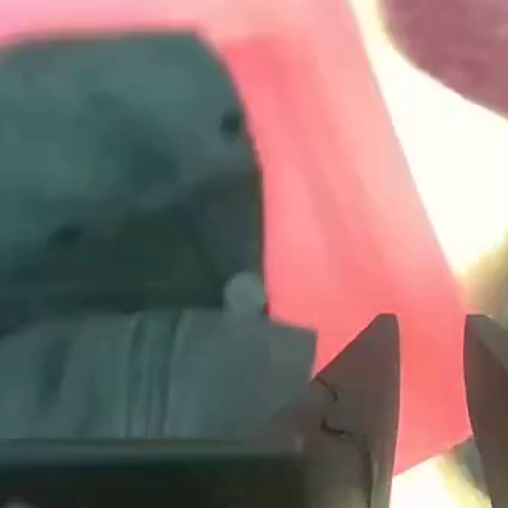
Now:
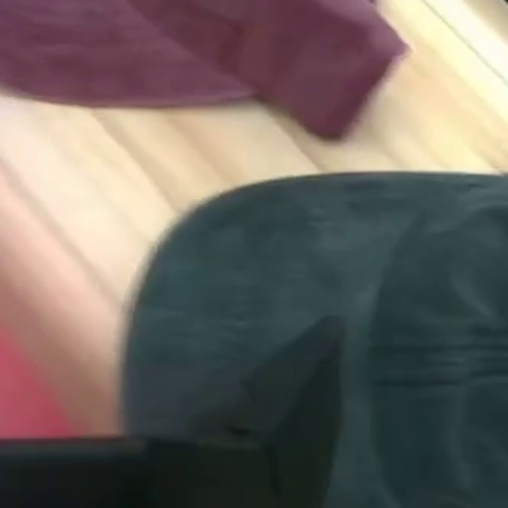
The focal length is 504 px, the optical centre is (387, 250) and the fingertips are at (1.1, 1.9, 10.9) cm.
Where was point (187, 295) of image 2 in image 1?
out of view
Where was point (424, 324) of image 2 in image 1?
out of view
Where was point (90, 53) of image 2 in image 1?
[495, 65]
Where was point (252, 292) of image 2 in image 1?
out of view
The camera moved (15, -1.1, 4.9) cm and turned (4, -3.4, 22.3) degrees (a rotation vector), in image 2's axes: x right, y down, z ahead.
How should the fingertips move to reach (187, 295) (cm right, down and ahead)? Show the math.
In image 1: out of view, so can't triangulate
Depth by eye ≈ 16.3 cm
Right of the camera = (x − centre x) × depth / focal length = (187 − 387) × 16.3 / 504 = -6.5 cm
Down from the camera = (y − centre y) × depth / focal length = (295 − 250) × 16.3 / 504 = 1.5 cm
From the fingertips = (right, down, depth) − fingertips = (-6.5, 1.5, 16.3) − (1.1, 1.9, 10.9) = (-7.6, -0.4, 5.4) cm
Between the fingers? no
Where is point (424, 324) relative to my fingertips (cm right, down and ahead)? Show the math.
In image 1: out of view, so can't triangulate
Depth by eye ≈ 17.1 cm
Right of the camera = (x − centre x) × depth / focal length = (424 − 387) × 17.1 / 504 = 1.3 cm
Down from the camera = (y − centre y) × depth / focal length = (324 − 250) × 17.1 / 504 = 2.5 cm
From the fingertips = (right, down, depth) − fingertips = (1.3, 2.5, 17.1) − (1.1, 1.9, 10.9) = (0.2, 0.6, 6.2) cm
Between the fingers? no
